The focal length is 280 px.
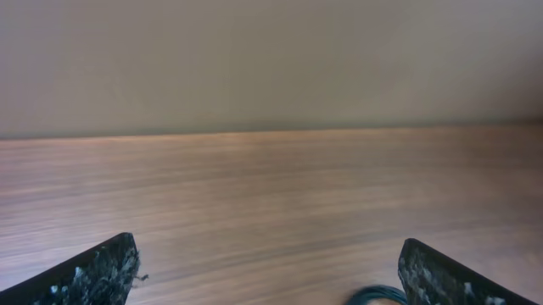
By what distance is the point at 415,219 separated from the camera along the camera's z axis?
44.6 centimetres

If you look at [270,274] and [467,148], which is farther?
[467,148]

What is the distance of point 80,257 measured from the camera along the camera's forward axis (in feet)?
0.237

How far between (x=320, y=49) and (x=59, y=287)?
0.419 m

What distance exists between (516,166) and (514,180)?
5.0 cm

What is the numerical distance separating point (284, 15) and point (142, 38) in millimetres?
187

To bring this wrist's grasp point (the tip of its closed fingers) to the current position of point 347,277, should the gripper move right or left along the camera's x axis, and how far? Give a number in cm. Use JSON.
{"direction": "right", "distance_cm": 10.3}

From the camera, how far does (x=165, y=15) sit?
33.2 centimetres

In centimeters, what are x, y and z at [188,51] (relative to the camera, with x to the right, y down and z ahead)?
(-11.4, -13.9, 37.4)

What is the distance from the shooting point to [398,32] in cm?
42.0

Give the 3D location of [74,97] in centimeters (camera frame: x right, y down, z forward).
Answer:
(-28.5, -8.0, 39.2)

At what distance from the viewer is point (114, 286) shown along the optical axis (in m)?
0.083

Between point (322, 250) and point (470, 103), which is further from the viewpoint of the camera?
point (470, 103)

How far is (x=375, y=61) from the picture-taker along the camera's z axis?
453mm

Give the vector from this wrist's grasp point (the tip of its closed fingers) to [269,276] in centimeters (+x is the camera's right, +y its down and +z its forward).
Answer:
(-0.2, 12.5, 25.8)

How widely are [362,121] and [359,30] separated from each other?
0.695 ft

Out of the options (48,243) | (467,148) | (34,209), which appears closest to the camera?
(48,243)

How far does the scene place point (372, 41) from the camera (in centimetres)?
42.3

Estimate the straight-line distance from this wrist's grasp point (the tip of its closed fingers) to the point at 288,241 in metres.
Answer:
0.308

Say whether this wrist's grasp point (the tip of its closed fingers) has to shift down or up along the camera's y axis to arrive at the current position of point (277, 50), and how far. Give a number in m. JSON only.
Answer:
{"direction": "up", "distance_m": 0.185}

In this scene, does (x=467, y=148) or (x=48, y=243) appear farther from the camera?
(x=467, y=148)

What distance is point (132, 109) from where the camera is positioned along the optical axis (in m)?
0.430

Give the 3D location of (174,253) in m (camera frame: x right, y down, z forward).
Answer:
(-0.126, 0.130, 0.353)

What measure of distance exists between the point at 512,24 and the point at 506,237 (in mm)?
354

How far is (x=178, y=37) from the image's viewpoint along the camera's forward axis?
1.171 ft

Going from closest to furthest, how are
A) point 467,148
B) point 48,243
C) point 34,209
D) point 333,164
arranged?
point 48,243, point 34,209, point 333,164, point 467,148

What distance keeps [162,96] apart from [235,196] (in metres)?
0.192
